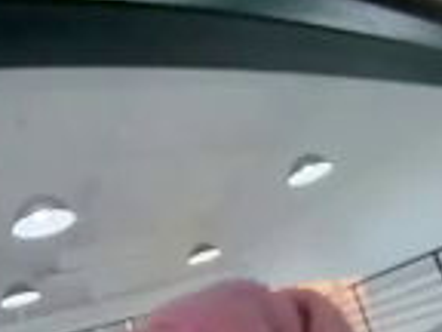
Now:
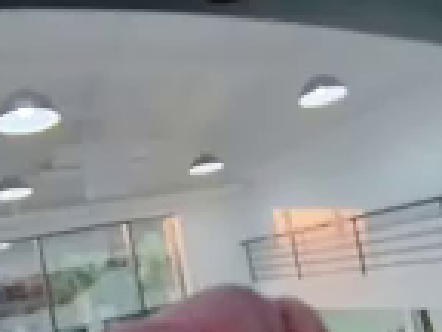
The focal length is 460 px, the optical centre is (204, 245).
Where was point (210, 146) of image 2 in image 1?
[206, 234]
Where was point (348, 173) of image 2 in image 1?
[341, 243]
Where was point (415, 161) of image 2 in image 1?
[403, 222]
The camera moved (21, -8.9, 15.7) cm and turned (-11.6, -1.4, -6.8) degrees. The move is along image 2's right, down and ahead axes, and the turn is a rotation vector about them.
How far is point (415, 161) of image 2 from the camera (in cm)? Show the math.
Match in image 1: (403, 222)
Lens distortion: too large to triangulate
Estimated depth ~ 516.3 cm
